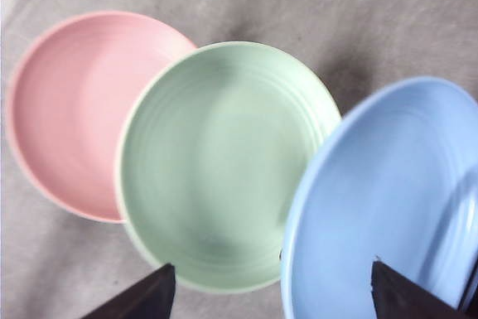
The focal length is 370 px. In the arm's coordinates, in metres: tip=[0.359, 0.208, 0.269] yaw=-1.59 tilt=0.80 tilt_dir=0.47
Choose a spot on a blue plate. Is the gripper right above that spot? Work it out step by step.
Blue plate: pixel (398, 227)
Going straight down, the gripper lands at: (388, 297)
Gap right in the picture ≈ 0.022 m
Gap up in the picture ≈ 0.045 m
Picture right, in the arm's axes = (cos(yaw), sin(yaw)) = (cos(-1.59), sin(-1.59)) = (-0.019, -1.000)
Picture up, in the arm's axes = (-sin(yaw), cos(yaw)) = (1.000, -0.019)
Move = gap right * picture right + gap up * picture up = 0.022 * (-0.019, -1.000) + 0.045 * (1.000, -0.019) = (0.045, -0.023) m
Goal = tip + move = (0.359, 0.208) + (0.045, -0.023) = (0.404, 0.185) m
Distance to move = sqrt(0.045^2 + (-0.023)^2) = 0.051 m
Lined up (within 0.02 m)? 0.051 >= 0.02, so no
